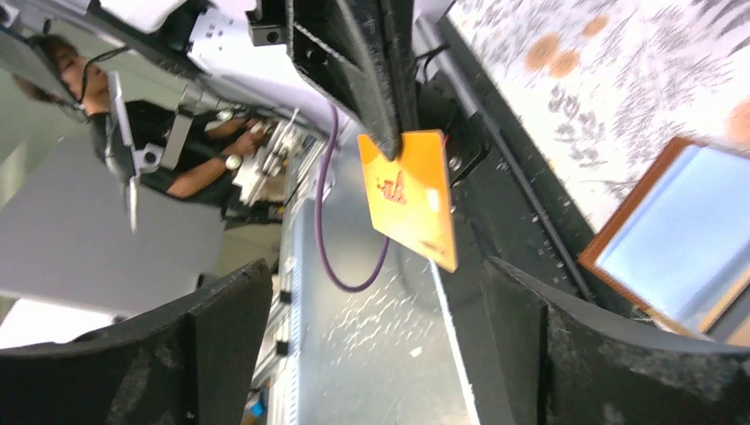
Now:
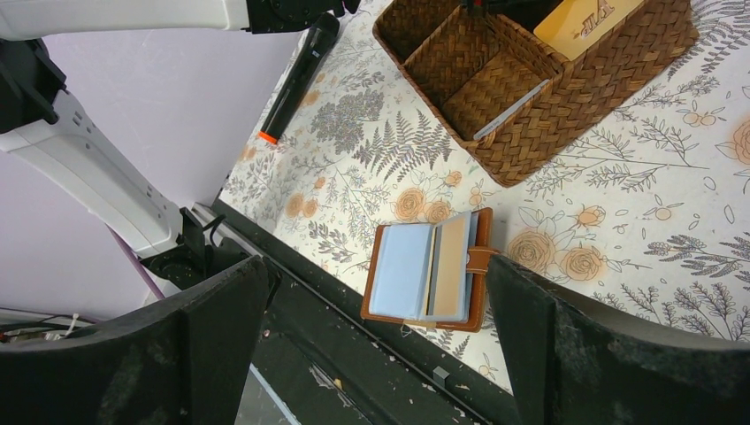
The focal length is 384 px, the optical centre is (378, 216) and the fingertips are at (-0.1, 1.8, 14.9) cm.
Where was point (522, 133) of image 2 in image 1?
out of view
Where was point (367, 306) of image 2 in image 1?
[596, 254]
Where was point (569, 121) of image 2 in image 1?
out of view
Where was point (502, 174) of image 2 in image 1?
out of view
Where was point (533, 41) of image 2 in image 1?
out of view
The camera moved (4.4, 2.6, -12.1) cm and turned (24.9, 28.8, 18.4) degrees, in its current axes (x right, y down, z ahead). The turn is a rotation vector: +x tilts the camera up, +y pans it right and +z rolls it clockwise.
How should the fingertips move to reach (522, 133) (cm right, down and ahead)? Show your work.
In image 1: out of view, so can't triangulate
Estimated depth ≈ 30.0 cm
Right of the camera = (x - centre x) · depth / focal length = (522 - 378) · 30.0 / 384 = 11.2 cm
Down from the camera = (y - centre y) · depth / focal length = (133 - 216) · 30.0 / 384 = -6.5 cm
Offset = (right, down, depth) - fingertips = (11.2, -6.5, 30.0) - (-0.1, 1.8, 14.9) = (11.3, -8.3, 15.1) cm
Between the fingers? no
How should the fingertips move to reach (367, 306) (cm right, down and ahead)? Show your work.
In image 1: (596, 254)
Lens distortion: small
With the camera's turn undone = (596, 254) rotated by (-24.9, -28.8, -18.4) degrees = (421, 380)
Disparity in y = 380 - 306 = 74 px
Pixels from centre = 380 - 216 = 164 px
Depth = (focal length · move down - pixels from centre · move ahead) / disparity = (384 · 2.6 - 164 · (-12.1)) / 74 = (998.4 - (-1984.4)) / 74 = 2982.8 / 74 = 40.3 cm
Right of the camera = (x - centre x) · depth / focal length = (367 - 378) · 40.3 / 384 = -1.2 cm
Down from the camera = (y - centre y) · depth / focal length = (306 - 216) · 40.3 / 384 = 9.4 cm
Offset = (right, down, depth) - fingertips = (-1.2, 9.4, 40.3) - (-0.1, 1.8, 14.9) = (-1.1, 7.6, 25.4) cm
Between the fingers? no
